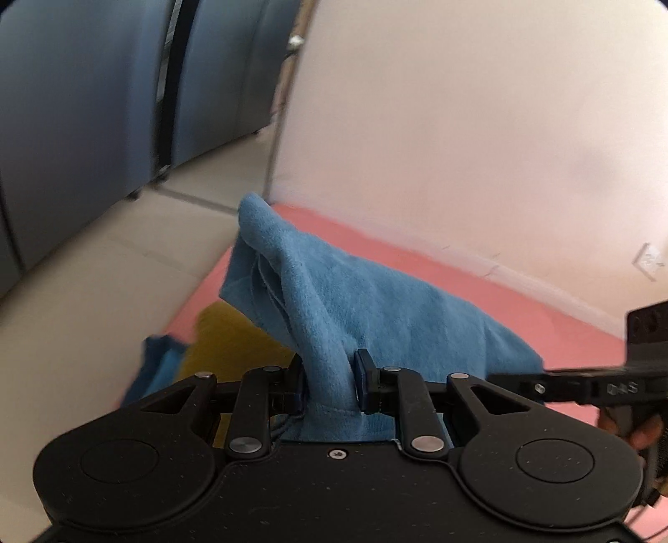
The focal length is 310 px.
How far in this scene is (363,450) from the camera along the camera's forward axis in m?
0.061

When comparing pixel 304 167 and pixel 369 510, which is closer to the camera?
pixel 369 510

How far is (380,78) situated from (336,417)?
29.97 inches

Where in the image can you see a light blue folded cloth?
[368, 309]

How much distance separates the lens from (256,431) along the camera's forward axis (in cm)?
6.6

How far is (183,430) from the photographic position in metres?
0.061

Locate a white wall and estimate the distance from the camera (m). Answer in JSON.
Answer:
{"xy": [480, 125], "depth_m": 0.639}

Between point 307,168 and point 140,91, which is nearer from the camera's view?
point 140,91

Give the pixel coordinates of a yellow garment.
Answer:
(226, 343)

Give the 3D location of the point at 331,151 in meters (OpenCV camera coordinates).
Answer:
(-0.012, -0.335, 0.754)

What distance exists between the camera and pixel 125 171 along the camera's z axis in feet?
1.913

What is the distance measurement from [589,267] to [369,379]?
1.011 m

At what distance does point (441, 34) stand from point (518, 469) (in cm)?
83.9

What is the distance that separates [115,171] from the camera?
55.7 cm

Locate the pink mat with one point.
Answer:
(480, 291)

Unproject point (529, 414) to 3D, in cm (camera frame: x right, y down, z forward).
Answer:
(5.1, 3.5, 6.5)

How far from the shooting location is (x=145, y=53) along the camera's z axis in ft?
1.446

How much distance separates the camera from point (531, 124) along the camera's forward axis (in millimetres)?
601

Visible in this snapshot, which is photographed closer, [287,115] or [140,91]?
[140,91]

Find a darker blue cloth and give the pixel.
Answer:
[161,363]

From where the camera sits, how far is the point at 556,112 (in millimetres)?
565

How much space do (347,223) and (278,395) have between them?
0.702 metres
